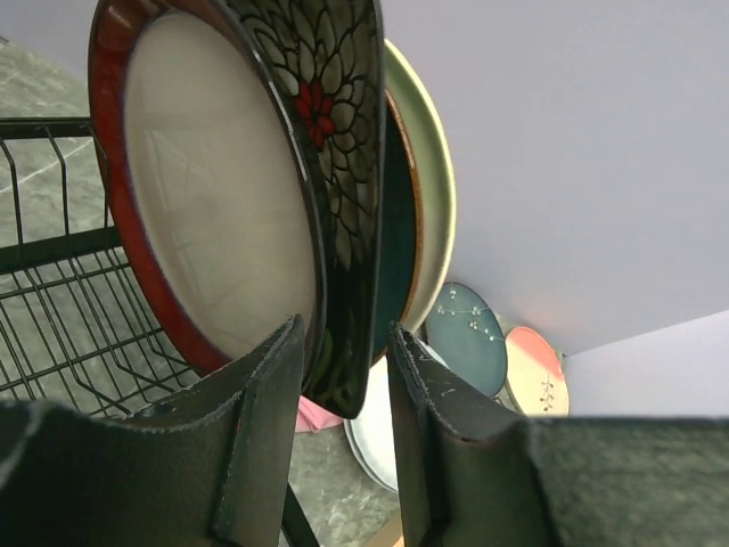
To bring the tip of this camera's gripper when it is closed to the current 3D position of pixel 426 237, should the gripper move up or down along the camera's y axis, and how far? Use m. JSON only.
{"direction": "up", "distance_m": 0.036}

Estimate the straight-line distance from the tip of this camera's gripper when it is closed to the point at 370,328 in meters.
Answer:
0.040

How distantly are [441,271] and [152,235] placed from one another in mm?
186

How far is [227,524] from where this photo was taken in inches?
2.87

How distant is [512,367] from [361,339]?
741 millimetres

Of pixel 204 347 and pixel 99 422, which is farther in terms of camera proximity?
pixel 204 347

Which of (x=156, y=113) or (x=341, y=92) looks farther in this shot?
(x=156, y=113)

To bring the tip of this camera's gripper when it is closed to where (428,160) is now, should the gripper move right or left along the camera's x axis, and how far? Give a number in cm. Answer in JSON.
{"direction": "right", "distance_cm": 3.6}

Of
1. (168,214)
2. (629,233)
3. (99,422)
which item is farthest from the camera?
(629,233)

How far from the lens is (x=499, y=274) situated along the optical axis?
80.6cm

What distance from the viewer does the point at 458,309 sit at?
819 millimetres

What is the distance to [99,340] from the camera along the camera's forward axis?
43.1 cm

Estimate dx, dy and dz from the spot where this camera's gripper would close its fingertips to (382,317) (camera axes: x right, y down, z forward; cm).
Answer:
(1.4, 0.0, 4.8)

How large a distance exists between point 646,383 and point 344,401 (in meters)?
0.897

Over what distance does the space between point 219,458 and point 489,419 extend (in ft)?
0.136

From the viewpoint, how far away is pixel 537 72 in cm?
49.4

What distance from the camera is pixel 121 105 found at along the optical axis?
0.783 ft

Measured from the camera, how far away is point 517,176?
0.616 meters

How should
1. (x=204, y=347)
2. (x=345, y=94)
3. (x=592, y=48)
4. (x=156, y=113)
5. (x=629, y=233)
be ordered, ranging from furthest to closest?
(x=629, y=233) > (x=592, y=48) > (x=204, y=347) > (x=156, y=113) > (x=345, y=94)

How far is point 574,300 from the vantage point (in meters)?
0.852

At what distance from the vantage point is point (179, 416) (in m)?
0.070

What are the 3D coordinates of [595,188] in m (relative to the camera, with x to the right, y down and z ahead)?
(0.326, -0.123, 0.623)

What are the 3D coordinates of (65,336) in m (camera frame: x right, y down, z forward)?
(-0.279, 0.057, 0.413)

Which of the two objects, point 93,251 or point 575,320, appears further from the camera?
point 575,320

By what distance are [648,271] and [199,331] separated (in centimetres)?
76.1

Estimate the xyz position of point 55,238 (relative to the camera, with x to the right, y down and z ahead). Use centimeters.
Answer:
(-27.2, -3.3, 39.0)
